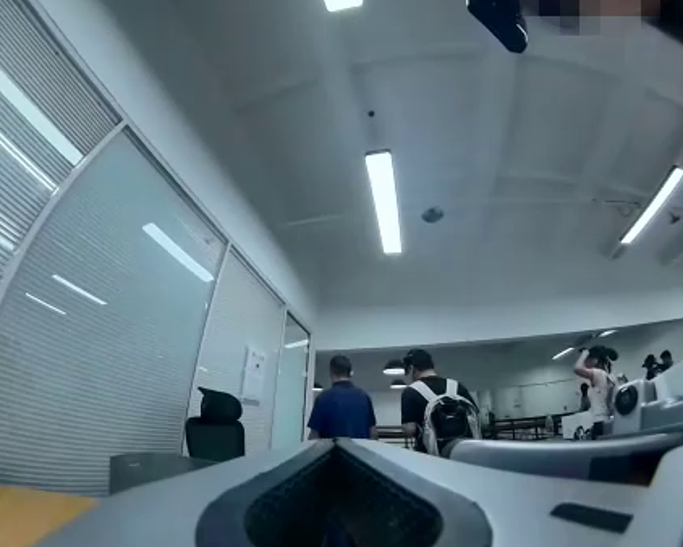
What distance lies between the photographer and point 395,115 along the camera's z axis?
220.3 cm

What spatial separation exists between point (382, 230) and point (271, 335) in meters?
1.481

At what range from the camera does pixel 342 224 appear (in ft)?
10.652

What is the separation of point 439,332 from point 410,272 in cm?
103.6

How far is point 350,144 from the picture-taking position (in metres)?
2.455

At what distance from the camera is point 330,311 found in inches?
142.26

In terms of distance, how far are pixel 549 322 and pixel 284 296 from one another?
3.603 metres

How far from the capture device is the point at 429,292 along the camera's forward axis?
3.486 metres

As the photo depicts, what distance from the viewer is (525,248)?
11.617ft

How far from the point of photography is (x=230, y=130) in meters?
1.971

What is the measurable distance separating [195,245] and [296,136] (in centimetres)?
159.3

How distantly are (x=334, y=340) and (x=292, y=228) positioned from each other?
1639 millimetres

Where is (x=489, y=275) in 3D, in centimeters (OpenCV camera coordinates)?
(223.2, -1.6, 342.2)

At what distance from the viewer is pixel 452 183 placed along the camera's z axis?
9.153ft

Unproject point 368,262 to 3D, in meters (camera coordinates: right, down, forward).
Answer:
(0.429, -0.173, 3.938)

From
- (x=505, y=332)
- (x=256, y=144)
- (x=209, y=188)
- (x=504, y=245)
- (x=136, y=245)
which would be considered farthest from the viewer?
(x=504, y=245)

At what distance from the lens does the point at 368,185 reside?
2.855 m

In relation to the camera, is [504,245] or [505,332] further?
[504,245]

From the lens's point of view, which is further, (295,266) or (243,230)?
(295,266)

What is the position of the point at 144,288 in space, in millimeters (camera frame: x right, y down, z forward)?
(-996, 47, 1028)

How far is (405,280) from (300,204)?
73.95 inches

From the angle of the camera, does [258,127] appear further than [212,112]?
Yes

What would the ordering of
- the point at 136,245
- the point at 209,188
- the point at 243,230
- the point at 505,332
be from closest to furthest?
the point at 136,245 < the point at 209,188 < the point at 243,230 < the point at 505,332
